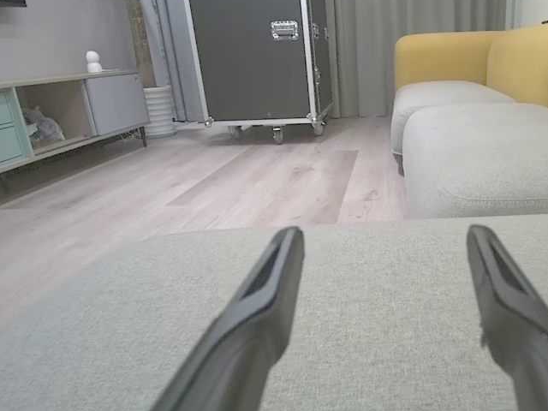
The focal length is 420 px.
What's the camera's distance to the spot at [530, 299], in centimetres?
7
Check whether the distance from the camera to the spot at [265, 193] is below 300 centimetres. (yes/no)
Yes.
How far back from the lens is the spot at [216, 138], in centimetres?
319
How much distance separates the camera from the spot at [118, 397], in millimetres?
289
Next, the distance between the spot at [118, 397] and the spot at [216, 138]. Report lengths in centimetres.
298
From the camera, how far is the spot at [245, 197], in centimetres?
189
